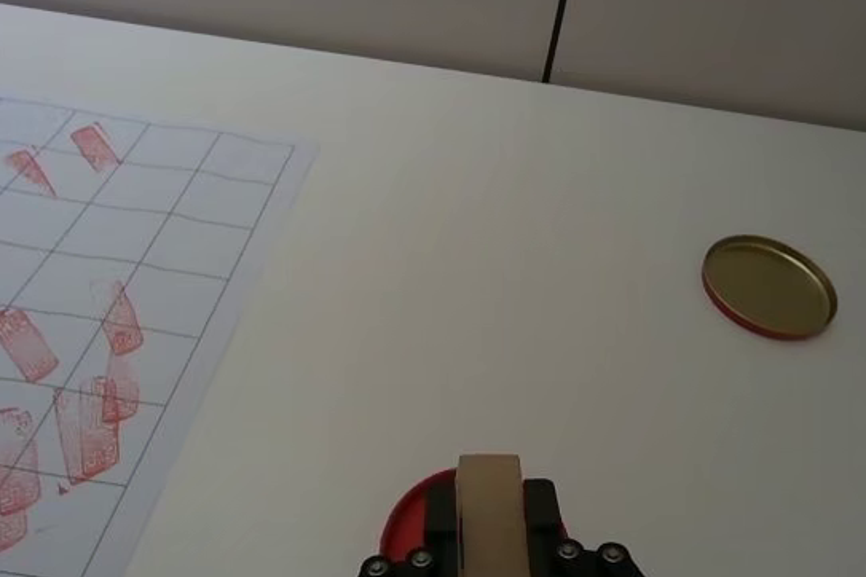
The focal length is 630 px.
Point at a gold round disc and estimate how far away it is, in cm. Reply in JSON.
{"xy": [767, 287], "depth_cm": 31.3}
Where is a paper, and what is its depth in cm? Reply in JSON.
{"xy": [118, 231], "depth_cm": 28.2}
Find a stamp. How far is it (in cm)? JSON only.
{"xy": [13, 327], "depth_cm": 24.8}
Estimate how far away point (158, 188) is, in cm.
30.0
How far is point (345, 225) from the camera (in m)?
0.30
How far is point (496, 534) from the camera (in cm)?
16.2
